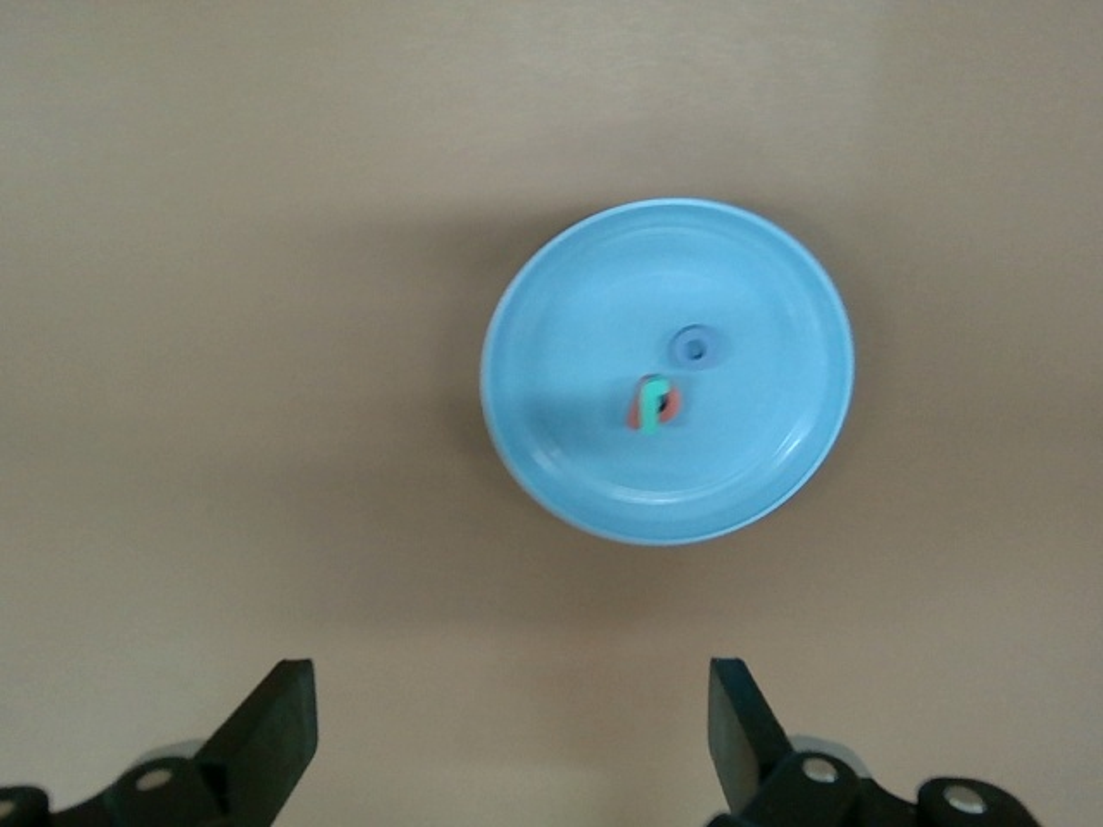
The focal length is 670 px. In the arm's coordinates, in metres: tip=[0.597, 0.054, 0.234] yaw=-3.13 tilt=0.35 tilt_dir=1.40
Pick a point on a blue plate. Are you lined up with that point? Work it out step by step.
Blue plate: pixel (667, 352)
Where the gripper would land: (563, 359)
Error right in the picture ≈ 0.057 m
Error up in the picture ≈ 0.003 m
Picture right, in the arm's axes = (cos(yaw), sin(yaw)) = (cos(-3.13), sin(-3.13)) = (-1.000, -0.012)
Picture up, in the arm's axes = (-sin(yaw), cos(yaw)) = (0.012, -1.000)
Move = error right × picture right + error up × picture up = 0.057 × (-1.000, -0.012) + 0.003 × (0.012, -1.000) = (-0.057, -0.004) m
Goal = tip + move = (0.597, 0.054) + (-0.057, -0.004) = (0.540, 0.050) m
Distance to move = √((-0.057)² + (-0.004)²) = 0.057 m
Lined up (within 0.02 m)? 0.057 ≥ 0.02, so no
